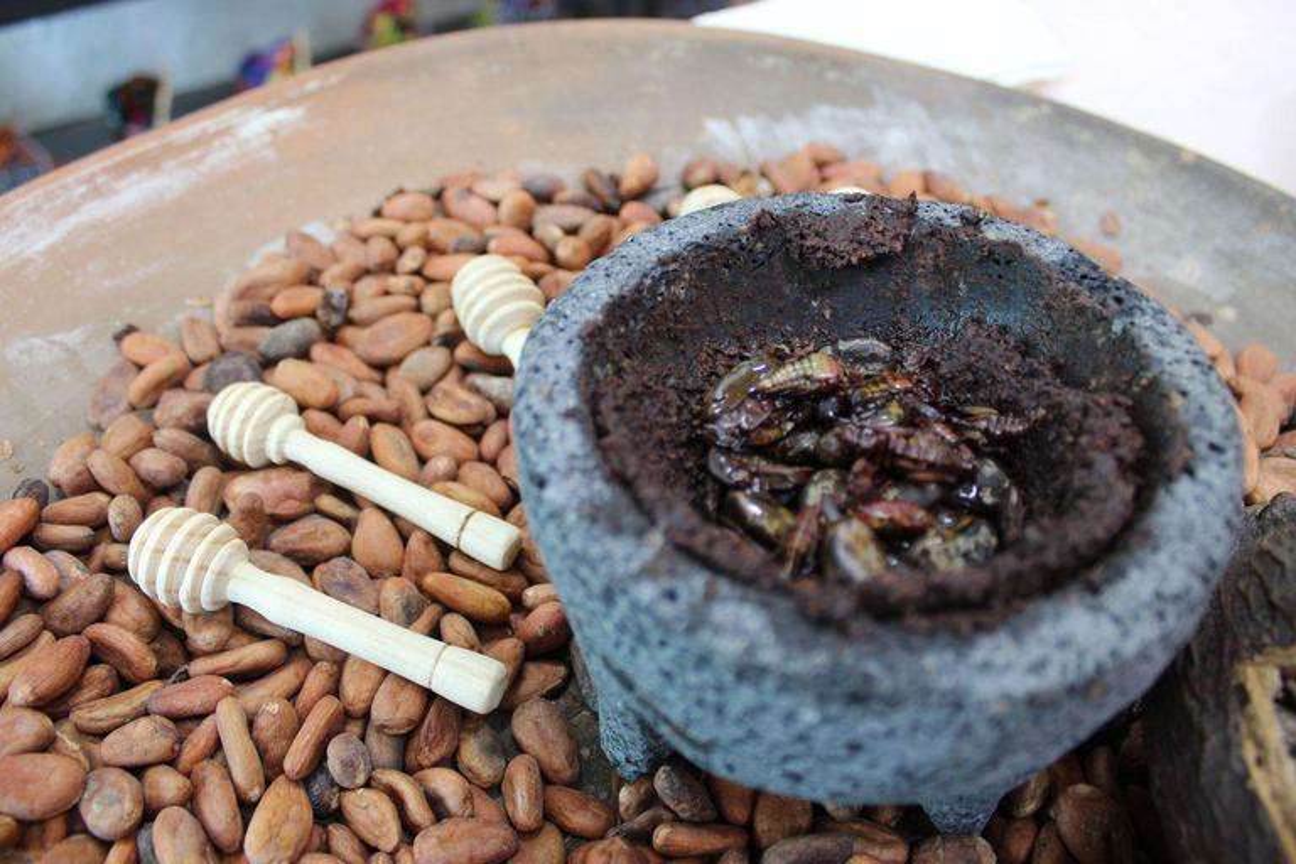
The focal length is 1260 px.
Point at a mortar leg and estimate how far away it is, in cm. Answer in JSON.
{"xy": [625, 729], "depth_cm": 33.8}
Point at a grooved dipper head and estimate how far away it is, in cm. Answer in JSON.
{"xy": [184, 559], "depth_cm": 36.4}
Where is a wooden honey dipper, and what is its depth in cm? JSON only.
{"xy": [228, 576], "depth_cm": 37.4}
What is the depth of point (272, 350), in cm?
46.6
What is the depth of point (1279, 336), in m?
0.494
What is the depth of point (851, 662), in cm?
25.9
